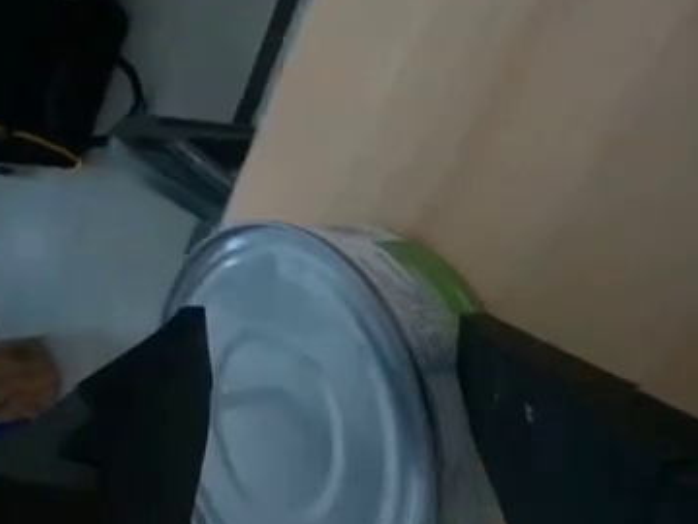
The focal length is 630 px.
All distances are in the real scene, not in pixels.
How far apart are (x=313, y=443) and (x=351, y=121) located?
78 millimetres

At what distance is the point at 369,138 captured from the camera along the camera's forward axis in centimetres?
15.2

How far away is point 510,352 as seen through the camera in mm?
93

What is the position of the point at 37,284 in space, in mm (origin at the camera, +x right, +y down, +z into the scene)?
(-1277, 92, 2464)

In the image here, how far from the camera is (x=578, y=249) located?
0.12 m

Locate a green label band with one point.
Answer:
(435,276)

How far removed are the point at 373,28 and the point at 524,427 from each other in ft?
0.33

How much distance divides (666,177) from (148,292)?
1.91m

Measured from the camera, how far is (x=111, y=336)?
81.43 inches

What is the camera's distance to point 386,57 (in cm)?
14.7

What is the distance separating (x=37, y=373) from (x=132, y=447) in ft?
9.05

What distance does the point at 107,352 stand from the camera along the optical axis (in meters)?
2.10

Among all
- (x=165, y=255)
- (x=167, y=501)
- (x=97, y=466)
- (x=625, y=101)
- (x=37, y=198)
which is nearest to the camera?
(x=97, y=466)

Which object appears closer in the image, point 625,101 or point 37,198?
point 625,101

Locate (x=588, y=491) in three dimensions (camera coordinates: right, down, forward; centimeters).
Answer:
(2.7, 2.6, 7.5)

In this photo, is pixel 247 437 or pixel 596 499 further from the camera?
pixel 247 437

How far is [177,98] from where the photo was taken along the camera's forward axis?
172.6 centimetres

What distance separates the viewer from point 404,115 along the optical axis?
0.14 m
